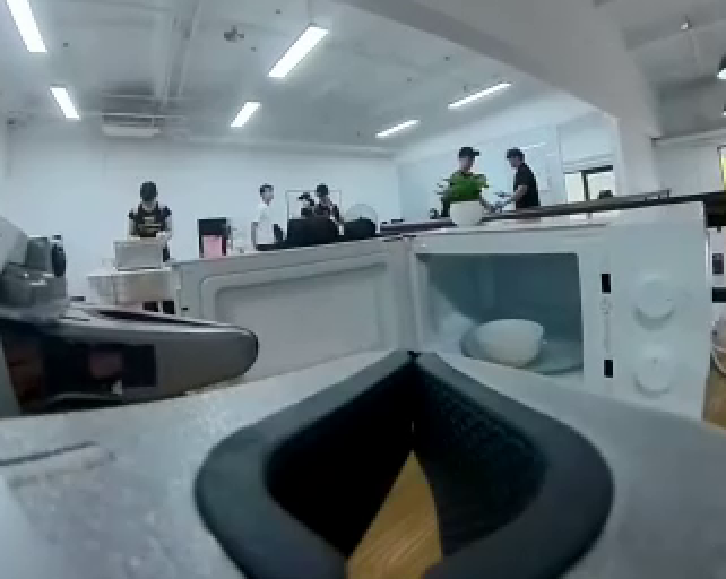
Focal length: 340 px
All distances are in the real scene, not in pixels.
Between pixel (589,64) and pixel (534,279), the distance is 3.38 m.
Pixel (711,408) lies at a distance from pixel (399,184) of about 5.41 m.
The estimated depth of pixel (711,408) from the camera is 0.31 m.
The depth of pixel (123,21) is 2.56 m.
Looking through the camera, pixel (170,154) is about 4.79 m away.
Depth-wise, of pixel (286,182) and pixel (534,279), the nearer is pixel (534,279).
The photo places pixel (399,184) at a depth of 5.37 m.
